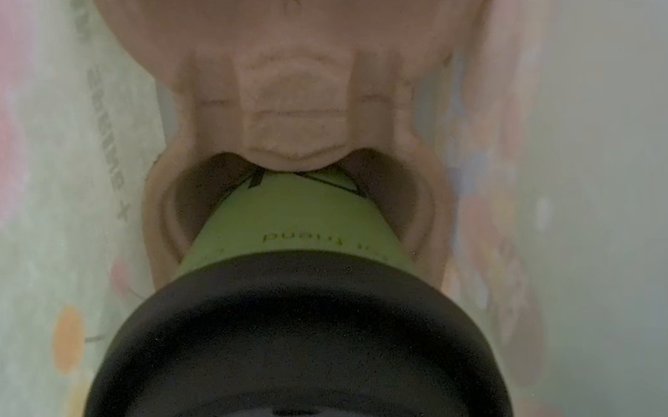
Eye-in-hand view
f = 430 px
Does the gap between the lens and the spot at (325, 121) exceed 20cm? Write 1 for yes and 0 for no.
0

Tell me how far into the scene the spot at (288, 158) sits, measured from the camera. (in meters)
0.132m

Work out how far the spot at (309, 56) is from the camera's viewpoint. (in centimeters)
12.1cm

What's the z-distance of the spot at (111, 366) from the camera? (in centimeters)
7.7cm

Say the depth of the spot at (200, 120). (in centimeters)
12.6cm

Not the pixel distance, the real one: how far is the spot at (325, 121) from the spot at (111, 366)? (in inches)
3.3in

